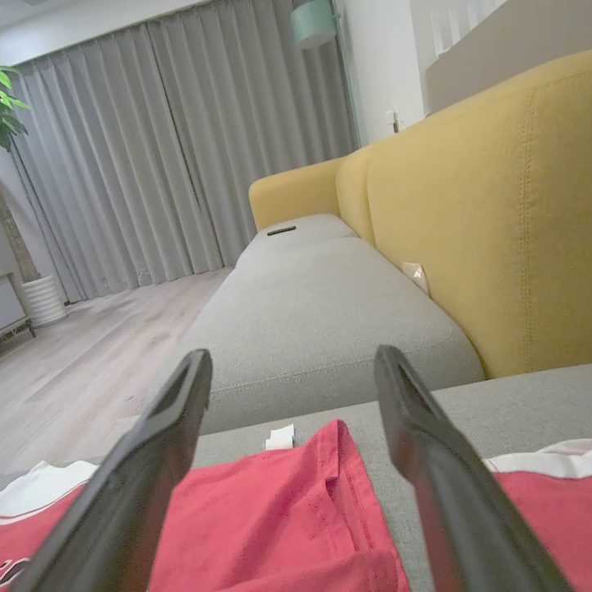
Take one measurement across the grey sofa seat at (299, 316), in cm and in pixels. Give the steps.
True span ≈ 50.1 cm
Endpoints: (182, 339), (421, 293)
Apparent span = √((421 − 182)² + (339 − 293)²) = 243 px
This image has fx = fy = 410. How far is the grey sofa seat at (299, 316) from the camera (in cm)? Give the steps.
Depth = focal length × true span / apparent span = 410 × 50.1 / 243 = 84.5 cm
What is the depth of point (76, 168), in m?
3.67
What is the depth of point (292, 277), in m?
1.07
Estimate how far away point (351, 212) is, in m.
1.99
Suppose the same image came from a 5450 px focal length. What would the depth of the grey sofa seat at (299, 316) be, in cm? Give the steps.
Depth = focal length × true span / apparent span = 5450 × 50.1 / 243 = 1123.6 cm
